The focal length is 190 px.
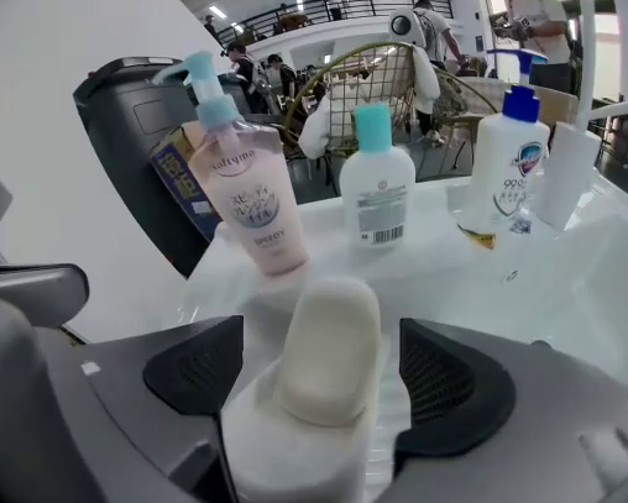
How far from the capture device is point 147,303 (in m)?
0.33

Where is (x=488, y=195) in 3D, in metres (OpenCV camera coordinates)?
(0.165, -0.048, 0.132)

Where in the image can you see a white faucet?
(571, 152)

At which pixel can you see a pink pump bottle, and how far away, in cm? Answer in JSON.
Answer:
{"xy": [249, 208], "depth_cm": 13.9}

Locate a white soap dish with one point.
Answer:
[292,472]

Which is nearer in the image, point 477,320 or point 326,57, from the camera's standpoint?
point 477,320

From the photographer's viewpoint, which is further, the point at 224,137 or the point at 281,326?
the point at 281,326

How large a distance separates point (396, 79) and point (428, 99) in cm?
12.4

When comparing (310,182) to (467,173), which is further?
(310,182)

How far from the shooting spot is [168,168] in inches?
18.69

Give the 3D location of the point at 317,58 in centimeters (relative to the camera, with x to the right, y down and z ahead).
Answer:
(6.8, -535.5, 364.3)

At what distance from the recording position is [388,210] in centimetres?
14.8

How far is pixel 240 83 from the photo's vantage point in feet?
3.94

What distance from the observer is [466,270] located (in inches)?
6.24

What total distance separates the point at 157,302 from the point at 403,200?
51.6 centimetres

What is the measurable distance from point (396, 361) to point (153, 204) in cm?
81.0

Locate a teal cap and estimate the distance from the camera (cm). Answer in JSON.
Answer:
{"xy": [373, 129], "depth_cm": 10.9}

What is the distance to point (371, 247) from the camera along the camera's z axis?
0.611 feet

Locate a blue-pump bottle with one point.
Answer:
(508, 171)

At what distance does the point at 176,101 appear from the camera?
1.907ft

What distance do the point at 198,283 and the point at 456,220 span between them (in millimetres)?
313

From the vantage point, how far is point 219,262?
0.737ft
